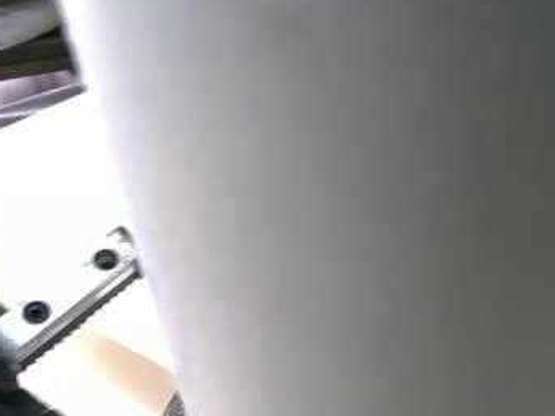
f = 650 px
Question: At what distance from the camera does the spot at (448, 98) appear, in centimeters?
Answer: 3.8

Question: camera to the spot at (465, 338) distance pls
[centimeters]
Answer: 4.6

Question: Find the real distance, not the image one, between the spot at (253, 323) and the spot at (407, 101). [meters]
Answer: 0.021

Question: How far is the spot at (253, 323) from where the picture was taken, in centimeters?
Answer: 5.0

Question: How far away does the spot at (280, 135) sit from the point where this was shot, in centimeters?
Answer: 4.2

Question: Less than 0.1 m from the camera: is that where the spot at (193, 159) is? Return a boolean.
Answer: true

